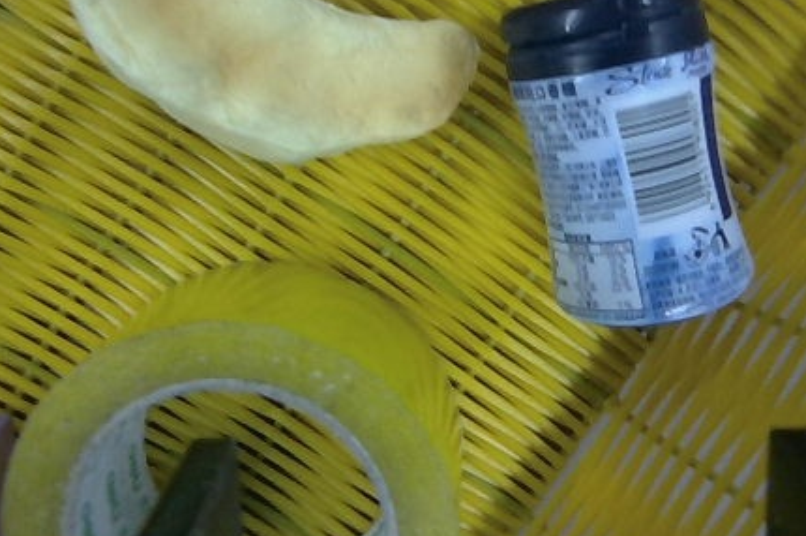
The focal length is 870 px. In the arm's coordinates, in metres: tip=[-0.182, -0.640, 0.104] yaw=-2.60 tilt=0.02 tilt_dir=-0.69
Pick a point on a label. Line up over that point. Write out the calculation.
Label: pixel (647, 242)
Spot straight below the gripper: (479, 315)
Gap right in the image ~ 0.036 m
Gap up in the image ~ 0.031 m
Image right, in the arm's axes = (cos(yaw), sin(yaw)) = (cos(-2.60), sin(-2.60)) = (-0.857, -0.516)
Image up, in the arm's axes = (-sin(yaw), cos(yaw)) = (0.516, -0.857)
Move = gap right * image right + gap up * image up = 0.036 * (-0.857, -0.516) + 0.031 * (0.516, -0.857) = (-0.015, -0.045) m
New position = tip + move = (-0.182, -0.640) + (-0.015, -0.045) = (-0.197, -0.685) m
Distance to move = sqrt((-0.015)**2 + (-0.045)**2) = 0.047 m
Already lined up (within 0.02 m)? 0.047 >= 0.02, so no
